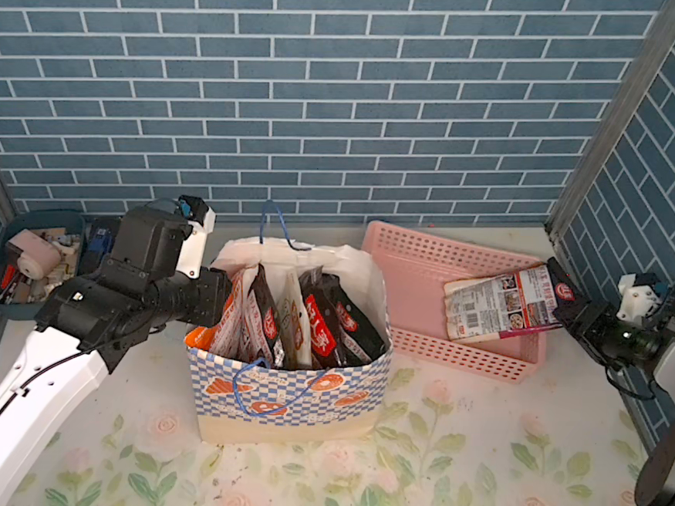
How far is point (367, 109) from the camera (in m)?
1.05
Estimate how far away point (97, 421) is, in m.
0.95
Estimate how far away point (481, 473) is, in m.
0.90
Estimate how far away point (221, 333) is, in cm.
82.1
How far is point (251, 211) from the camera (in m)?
1.25
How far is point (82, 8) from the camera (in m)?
0.91
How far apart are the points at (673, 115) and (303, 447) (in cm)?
81.8
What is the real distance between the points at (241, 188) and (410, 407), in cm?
55.6
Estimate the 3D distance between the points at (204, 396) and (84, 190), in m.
0.61
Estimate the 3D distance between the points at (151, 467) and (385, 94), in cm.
76.1
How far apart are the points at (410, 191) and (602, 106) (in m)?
0.38
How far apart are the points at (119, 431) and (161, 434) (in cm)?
7.1
